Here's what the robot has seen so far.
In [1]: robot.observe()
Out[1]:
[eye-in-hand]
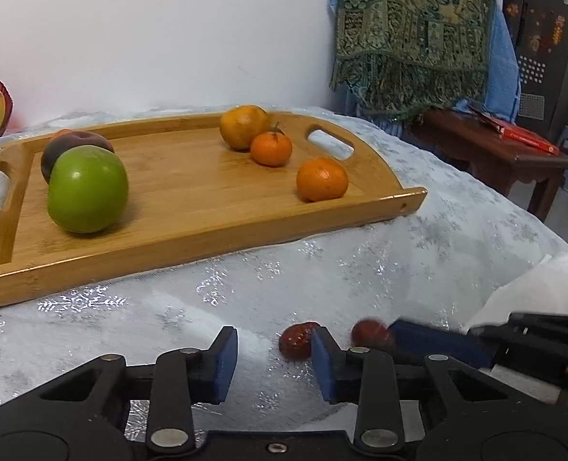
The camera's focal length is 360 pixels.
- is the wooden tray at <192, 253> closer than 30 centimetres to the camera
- Yes
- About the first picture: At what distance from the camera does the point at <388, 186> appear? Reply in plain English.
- Measured from the camera, the point at <388, 186> is 31.8 centimetres away.
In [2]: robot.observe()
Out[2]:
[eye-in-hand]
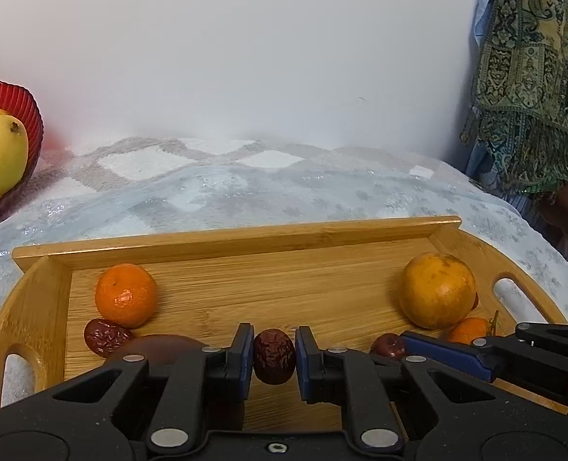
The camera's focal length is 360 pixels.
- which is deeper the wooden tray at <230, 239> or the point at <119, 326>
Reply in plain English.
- Comparing the point at <119, 326> and the wooden tray at <230, 239>, the more distant object is the wooden tray at <230, 239>.
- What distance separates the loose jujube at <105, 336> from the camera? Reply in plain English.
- The image puts the loose jujube at <105, 336> at a depth of 16.0 centimetres.
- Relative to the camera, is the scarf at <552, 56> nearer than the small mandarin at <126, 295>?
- No
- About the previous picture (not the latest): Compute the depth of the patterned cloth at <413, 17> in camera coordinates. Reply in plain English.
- Looking through the camera, the patterned cloth at <413, 17> is about 72.9 centimetres away.
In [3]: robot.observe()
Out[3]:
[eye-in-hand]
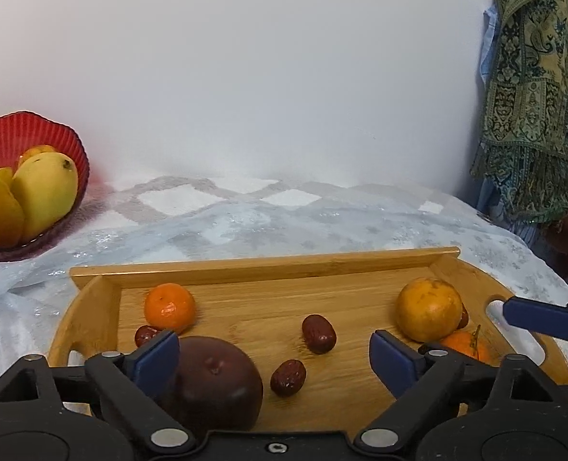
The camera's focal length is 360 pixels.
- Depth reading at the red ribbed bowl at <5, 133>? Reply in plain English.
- The z-distance from the camera to the red ribbed bowl at <5, 133> is 35.8 centimetres.
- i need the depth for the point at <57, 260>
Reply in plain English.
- From the lens, the point at <57, 260> is about 27.1 centimetres away.
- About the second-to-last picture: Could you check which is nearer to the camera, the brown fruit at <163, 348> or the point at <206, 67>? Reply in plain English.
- Looking at the brown fruit at <163, 348> and the point at <206, 67>, what sits nearer the lens is the brown fruit at <163, 348>.
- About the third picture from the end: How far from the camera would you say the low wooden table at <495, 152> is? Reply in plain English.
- The camera is separated from the low wooden table at <495, 152> by 62.3 centimetres.
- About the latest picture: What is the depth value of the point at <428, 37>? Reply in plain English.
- The point at <428, 37> sits 53.4 centimetres from the camera.
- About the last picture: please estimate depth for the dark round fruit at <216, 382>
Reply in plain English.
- Relative to the camera, the dark round fruit at <216, 382> sits at a depth of 16.3 centimetres.
